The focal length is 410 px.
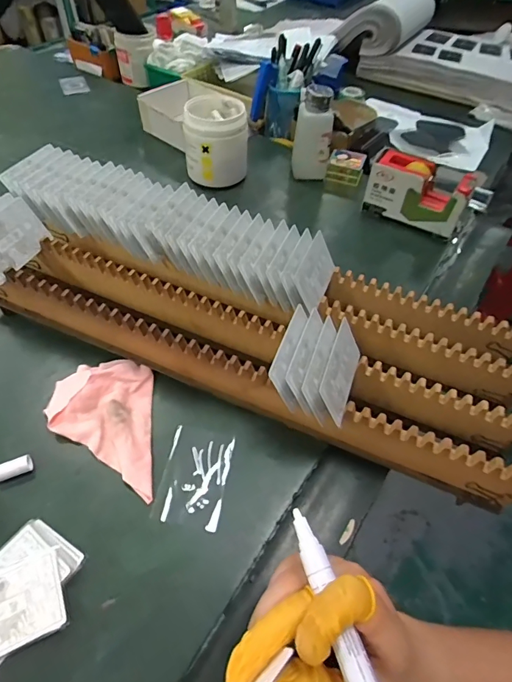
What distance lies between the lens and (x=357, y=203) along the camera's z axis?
2.030 feet

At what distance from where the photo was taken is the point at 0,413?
401mm

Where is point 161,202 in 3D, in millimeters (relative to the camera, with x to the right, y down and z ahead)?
(-105, -153, 452)

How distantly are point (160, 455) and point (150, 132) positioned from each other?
23.39 inches

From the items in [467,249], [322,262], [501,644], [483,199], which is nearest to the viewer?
[501,644]

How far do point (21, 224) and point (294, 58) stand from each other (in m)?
0.57

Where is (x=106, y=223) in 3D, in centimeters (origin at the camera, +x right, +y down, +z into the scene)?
(-15.8, -12.5, 43.6)

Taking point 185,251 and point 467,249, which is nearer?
point 185,251

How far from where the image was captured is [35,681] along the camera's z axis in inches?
10.85

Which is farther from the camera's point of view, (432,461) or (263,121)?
(263,121)

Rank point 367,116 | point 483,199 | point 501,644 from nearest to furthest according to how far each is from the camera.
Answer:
1. point 501,644
2. point 483,199
3. point 367,116

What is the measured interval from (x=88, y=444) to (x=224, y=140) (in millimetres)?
447

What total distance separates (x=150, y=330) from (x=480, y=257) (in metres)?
0.46

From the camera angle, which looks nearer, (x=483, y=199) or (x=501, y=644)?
(x=501, y=644)

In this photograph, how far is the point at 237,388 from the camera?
395mm

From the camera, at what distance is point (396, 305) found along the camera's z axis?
17.62 inches

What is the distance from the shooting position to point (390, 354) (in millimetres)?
434

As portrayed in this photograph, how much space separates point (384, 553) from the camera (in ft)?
3.30

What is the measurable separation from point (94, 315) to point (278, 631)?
309 millimetres

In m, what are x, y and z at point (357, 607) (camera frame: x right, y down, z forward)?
(0.050, 0.131, 0.202)

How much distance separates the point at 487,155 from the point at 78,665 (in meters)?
0.92

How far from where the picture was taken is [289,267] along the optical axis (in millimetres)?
407

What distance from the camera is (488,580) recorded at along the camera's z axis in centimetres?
98.1
